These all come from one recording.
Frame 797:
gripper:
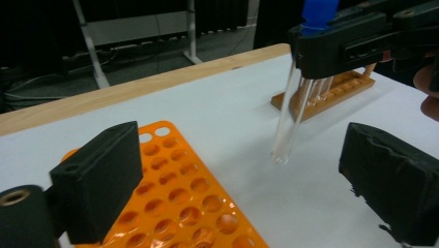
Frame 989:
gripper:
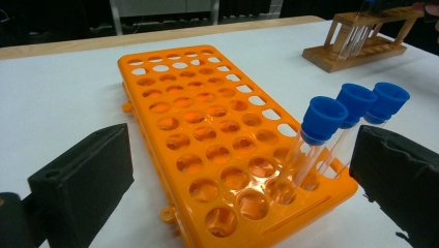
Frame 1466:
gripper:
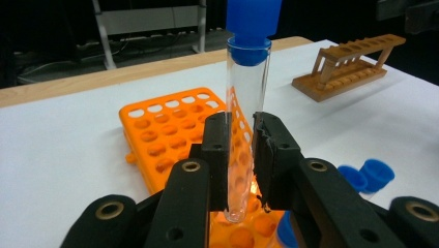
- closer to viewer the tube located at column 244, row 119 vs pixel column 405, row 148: tube located at column 244, row 119
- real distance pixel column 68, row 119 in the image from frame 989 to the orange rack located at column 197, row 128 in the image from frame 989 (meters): 0.159
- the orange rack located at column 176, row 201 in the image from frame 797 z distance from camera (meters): 0.202
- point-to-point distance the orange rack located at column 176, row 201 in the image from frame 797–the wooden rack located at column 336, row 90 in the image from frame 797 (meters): 0.369
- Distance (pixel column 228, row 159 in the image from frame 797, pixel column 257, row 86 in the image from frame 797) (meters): 0.207
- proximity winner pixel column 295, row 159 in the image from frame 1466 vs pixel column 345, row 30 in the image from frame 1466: pixel column 295, row 159 in the image from frame 1466
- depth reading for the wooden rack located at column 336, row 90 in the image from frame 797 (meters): 0.425
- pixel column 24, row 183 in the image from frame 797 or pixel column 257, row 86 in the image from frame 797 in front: pixel column 24, row 183 in the image from frame 797
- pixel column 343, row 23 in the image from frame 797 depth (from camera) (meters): 0.113
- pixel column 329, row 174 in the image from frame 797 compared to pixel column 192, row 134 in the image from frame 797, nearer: pixel column 329, row 174 in the image from frame 797
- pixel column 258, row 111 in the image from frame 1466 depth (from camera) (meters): 0.080
